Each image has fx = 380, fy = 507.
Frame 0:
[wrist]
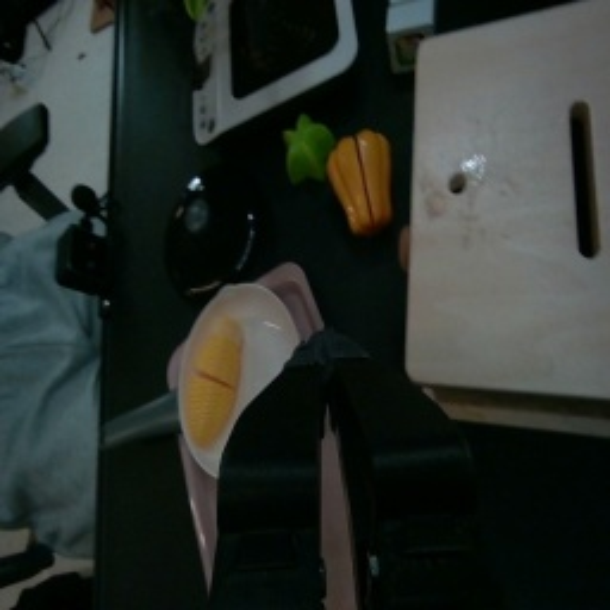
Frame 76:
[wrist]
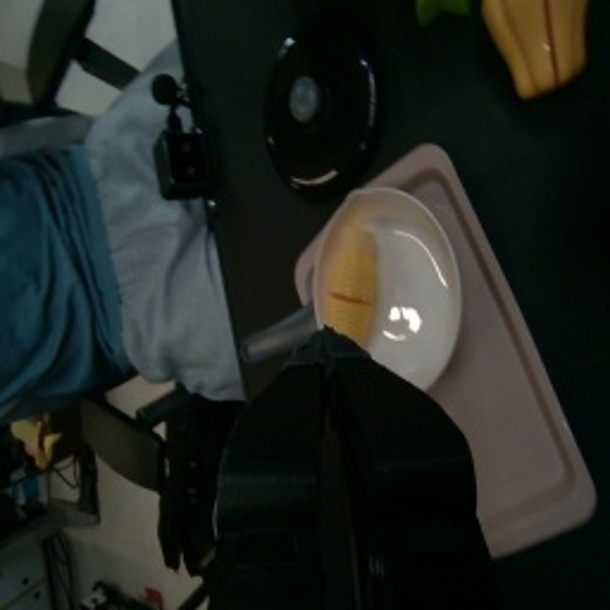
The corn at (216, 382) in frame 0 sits 12.9 inches from the camera.
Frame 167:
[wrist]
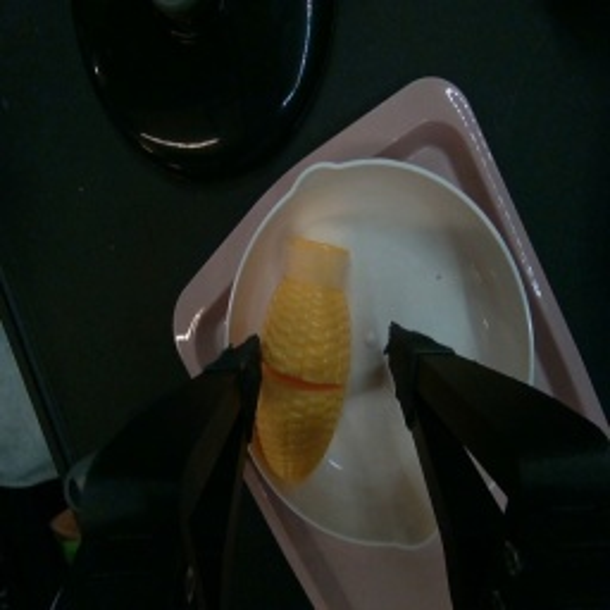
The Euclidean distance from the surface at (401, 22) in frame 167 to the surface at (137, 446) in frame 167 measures 7.2 inches.
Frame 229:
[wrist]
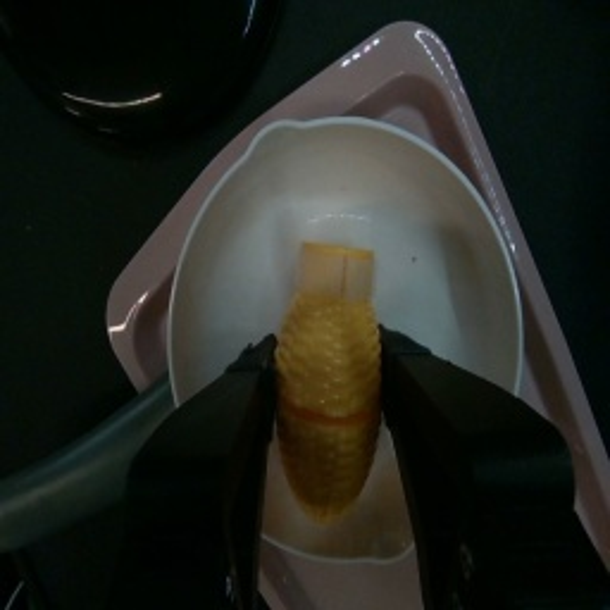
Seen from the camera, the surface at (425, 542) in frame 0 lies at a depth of 2.7 inches.
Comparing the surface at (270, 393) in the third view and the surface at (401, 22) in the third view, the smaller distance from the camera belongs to the surface at (270, 393) in the third view.
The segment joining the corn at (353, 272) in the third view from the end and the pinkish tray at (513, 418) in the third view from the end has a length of 5.9 inches.
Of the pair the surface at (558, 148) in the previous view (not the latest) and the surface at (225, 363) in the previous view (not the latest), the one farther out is the surface at (558, 148) in the previous view (not the latest).
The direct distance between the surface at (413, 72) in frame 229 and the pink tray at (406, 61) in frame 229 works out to 0.2 inches.
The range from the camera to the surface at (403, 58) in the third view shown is 7.1 inches.
